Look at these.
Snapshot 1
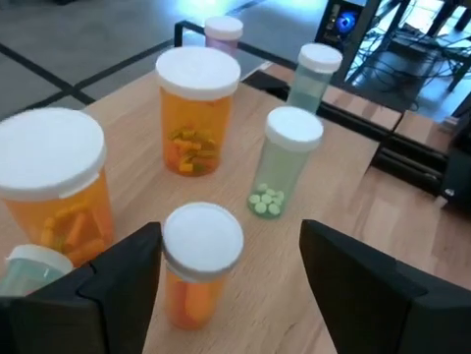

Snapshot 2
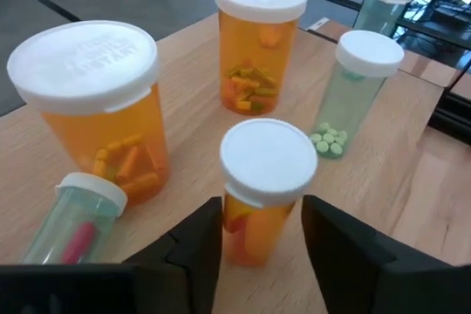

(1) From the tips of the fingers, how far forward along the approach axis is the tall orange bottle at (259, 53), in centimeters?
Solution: Roughly 5.5 centimetres
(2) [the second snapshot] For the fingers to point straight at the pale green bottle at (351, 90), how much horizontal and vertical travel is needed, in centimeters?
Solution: Right by 4.1 centimetres; up by 4.1 centimetres
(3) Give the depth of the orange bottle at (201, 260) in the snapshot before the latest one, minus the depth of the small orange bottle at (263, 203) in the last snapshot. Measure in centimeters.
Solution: 2.5 centimetres
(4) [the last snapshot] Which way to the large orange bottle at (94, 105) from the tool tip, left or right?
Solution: Left
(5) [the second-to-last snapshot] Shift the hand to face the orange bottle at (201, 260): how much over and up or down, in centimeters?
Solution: Left by 1.0 centimetres; down by 0.1 centimetres
